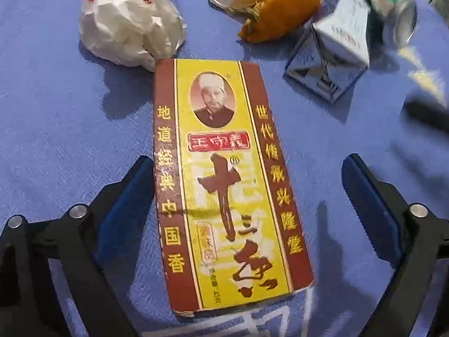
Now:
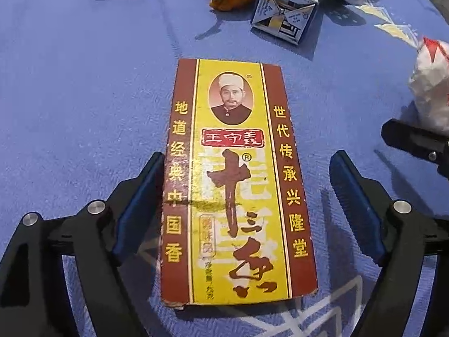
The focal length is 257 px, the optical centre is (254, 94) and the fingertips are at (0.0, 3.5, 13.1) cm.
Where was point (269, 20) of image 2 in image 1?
[307, 70]
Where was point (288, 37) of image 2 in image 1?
[325, 93]
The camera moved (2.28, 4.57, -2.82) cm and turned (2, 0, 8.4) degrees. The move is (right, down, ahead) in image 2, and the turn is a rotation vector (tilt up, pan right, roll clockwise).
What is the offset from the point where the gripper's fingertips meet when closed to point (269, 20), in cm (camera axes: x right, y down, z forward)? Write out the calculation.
Same point in image 1: (307, 70)
Lens distortion: small
Corrected for the turn = (307, 70) rotated by (-2, 0, -8.4) degrees = (303, 72)
Disparity in y = 72 − 20 = 52 px
Pixels from centre = 72 − 94 = -22 px
Depth = (focal length × move down − pixels from centre × move ahead) ÷ disparity = (257 × 4.57 − (-22) × (-2.82)) ÷ 52 = (1174.49 − 62.04) ÷ 52 = 1112.45 ÷ 52 = 21.4 cm
Right of the camera ≈ 1.3 cm
Down from the camera ≈ -6.3 cm
Offset = (right, down, depth) − fingertips = (1.3, -6.3, 21.4) − (0.0, 3.5, 13.1) = (1.3, -9.8, 8.3) cm
Would closing now pinch that exact spot? no
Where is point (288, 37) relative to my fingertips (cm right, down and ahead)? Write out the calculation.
Same point in image 1: (325, 93)
Lens distortion: small
Corrected for the turn = (325, 93) rotated by (-2, 0, -8.4) degrees = (325, 92)
Disparity in y = 92 − 37 = 55 px
Pixels from centre = 92 − 94 = -2 px
Depth = (focal length × move down − pixels from centre × move ahead) ÷ disparity = (257 × 4.57 − (-2) × (-2.82)) ÷ 55 = (1174.49 − 5.64) ÷ 55 = 1168.85 ÷ 55 = 21.3 cm
Right of the camera ≈ 2.9 cm
Down from the camera ≈ -4.8 cm
Offset = (right, down, depth) − fingertips = (2.9, -4.8, 21.3) − (0.0, 3.5, 13.1) = (2.9, -8.3, 8.2) cm
Would closing now pinch that exact spot? no
